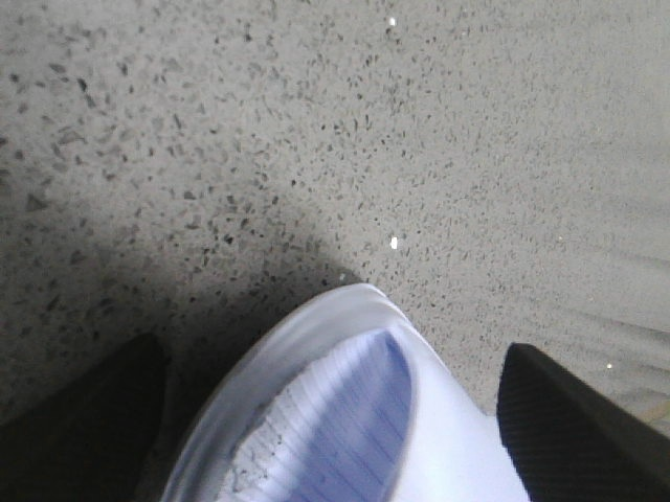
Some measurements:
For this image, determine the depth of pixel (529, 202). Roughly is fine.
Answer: Roughly 271 mm from the viewpoint.
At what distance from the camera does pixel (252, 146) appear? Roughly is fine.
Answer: It's 137 mm away.
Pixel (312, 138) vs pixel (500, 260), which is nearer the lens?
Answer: Closer: pixel (312, 138)
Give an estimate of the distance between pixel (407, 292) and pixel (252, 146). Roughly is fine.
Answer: About 93 mm, straight-line.
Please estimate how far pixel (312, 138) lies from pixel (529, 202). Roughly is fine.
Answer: Best guess: 161 mm.
